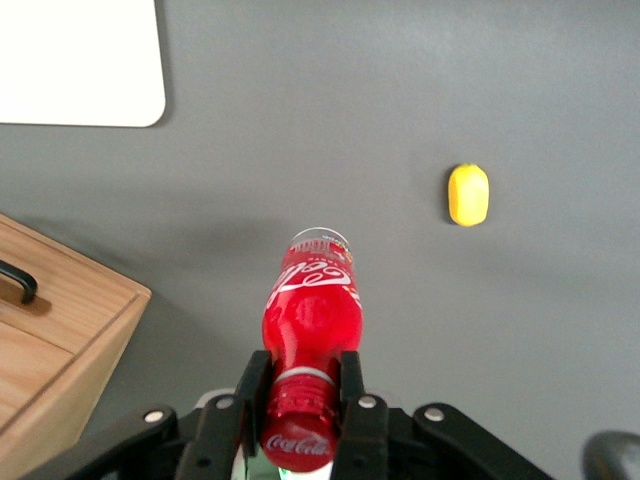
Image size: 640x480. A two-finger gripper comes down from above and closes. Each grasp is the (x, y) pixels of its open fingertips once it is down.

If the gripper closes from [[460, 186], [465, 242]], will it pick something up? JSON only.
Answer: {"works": false, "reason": "finger_hits_object"}

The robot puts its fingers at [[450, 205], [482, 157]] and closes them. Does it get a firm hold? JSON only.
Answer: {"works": false, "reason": "finger_hits_object"}

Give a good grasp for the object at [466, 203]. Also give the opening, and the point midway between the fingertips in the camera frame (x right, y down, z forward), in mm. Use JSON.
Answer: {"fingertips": [[432, 198], [495, 190]], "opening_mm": 84, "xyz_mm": [185, -61, 511]}

